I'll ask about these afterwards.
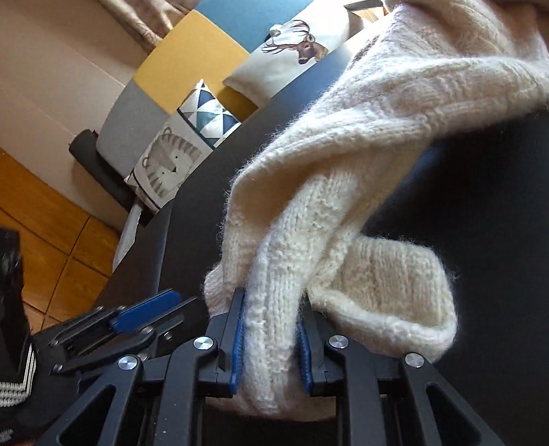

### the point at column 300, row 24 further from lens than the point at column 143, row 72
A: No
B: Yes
A

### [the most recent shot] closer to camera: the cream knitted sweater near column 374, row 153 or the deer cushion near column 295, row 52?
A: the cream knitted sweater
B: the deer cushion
A

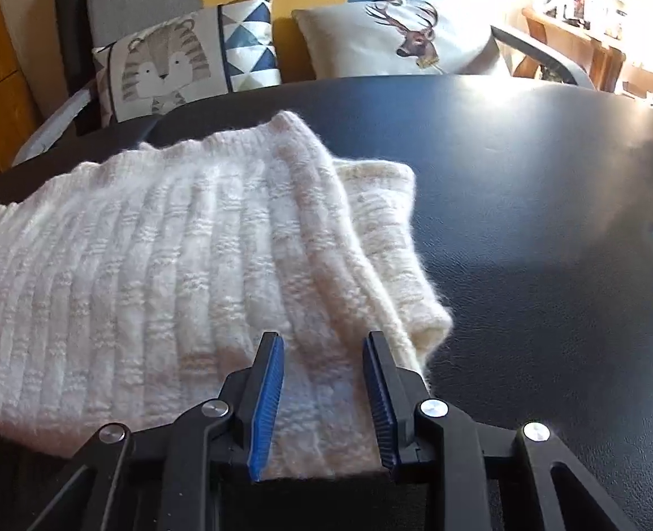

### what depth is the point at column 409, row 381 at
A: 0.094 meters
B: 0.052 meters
A

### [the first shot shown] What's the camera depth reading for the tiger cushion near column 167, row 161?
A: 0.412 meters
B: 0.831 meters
B

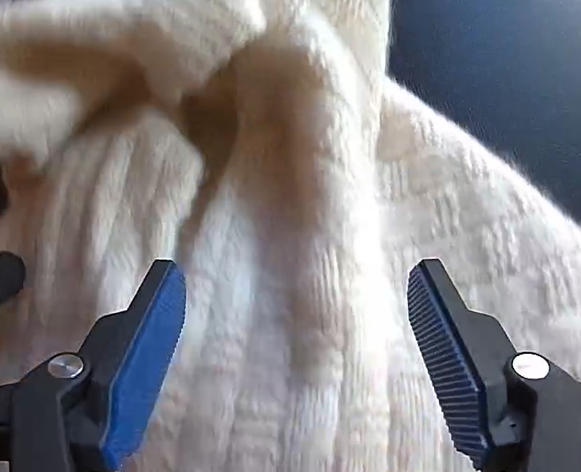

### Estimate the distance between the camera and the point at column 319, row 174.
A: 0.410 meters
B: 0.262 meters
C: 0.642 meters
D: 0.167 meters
D

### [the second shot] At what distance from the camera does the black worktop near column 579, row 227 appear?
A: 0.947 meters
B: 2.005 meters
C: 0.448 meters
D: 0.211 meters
D

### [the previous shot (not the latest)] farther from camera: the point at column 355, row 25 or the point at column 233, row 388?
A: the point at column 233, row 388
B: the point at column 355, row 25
B

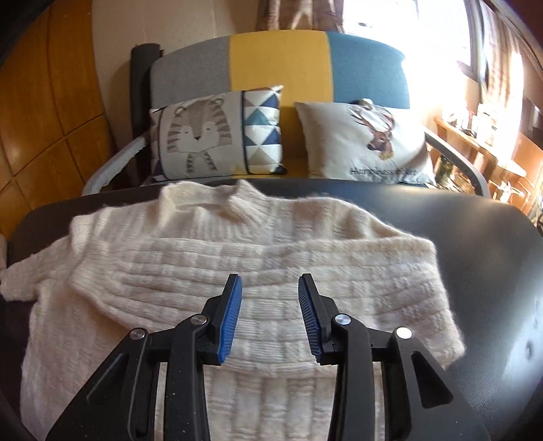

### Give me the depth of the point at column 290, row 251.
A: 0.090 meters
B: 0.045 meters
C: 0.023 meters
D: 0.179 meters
D

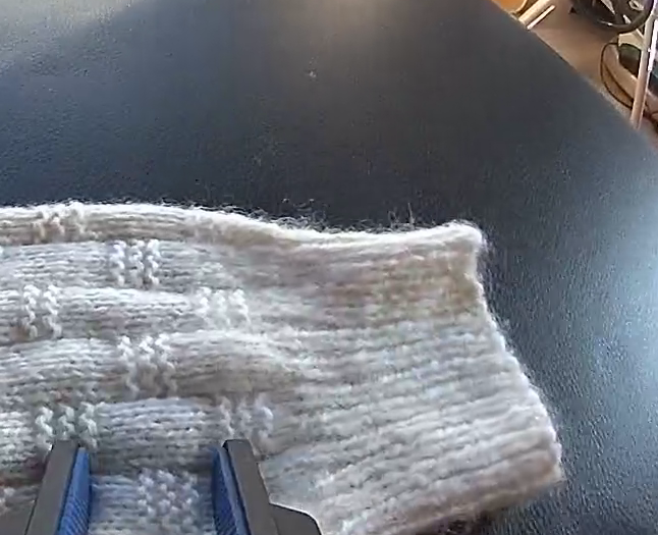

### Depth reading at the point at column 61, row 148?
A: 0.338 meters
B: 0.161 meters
B

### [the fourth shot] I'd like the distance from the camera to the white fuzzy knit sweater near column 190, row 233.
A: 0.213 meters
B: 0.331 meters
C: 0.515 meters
A

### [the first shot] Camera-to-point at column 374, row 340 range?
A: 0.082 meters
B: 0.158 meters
A

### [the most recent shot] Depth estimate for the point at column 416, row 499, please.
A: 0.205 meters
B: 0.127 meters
B

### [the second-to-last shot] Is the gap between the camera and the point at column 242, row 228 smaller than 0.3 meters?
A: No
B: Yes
B

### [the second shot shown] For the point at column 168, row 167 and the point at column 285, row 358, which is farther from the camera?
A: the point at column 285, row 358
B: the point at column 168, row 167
B

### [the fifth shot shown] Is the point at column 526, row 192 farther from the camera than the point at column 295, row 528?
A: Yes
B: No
A

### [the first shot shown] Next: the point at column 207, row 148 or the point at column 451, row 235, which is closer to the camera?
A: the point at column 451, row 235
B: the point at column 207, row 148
A

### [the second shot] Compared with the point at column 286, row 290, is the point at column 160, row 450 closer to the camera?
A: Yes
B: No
A

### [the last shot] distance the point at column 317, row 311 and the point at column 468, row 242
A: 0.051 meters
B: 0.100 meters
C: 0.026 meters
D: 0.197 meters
A

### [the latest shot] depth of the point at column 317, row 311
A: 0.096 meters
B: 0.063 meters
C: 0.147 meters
C

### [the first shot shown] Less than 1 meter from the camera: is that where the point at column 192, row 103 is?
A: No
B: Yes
B

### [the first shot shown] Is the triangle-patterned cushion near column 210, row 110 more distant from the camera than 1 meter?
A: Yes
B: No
B

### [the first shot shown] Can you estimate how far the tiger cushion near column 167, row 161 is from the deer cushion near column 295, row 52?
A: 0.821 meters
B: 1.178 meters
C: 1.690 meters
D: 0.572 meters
D

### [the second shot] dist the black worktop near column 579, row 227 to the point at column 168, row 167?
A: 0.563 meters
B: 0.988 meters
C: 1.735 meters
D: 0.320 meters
D

